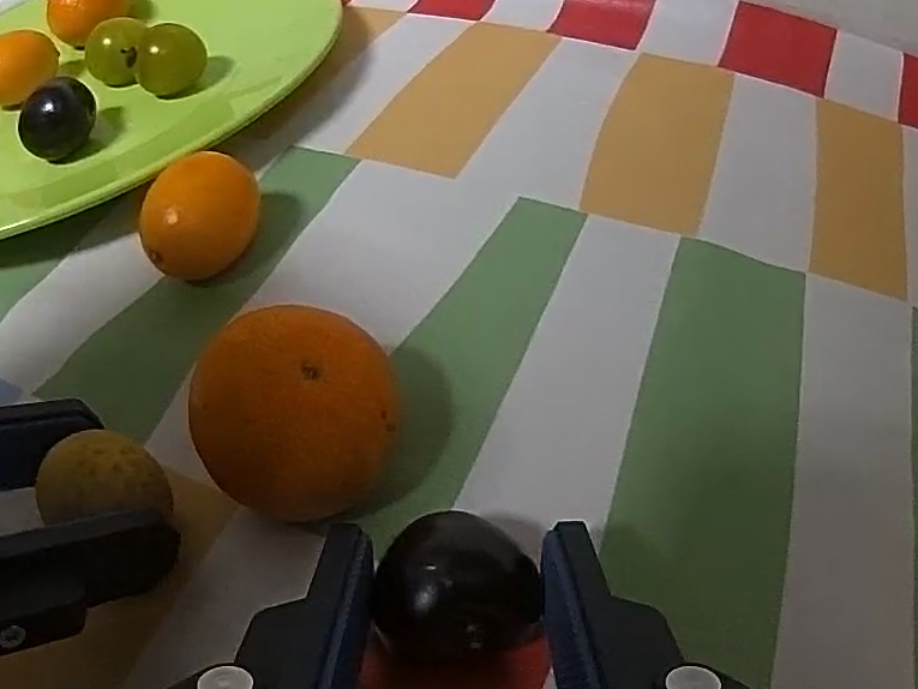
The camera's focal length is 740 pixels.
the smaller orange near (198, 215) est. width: 3.4 cm.
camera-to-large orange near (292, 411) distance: 12.4 cm.
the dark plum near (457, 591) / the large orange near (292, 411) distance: 4.1 cm.
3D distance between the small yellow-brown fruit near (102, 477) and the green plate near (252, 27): 21.4 cm.
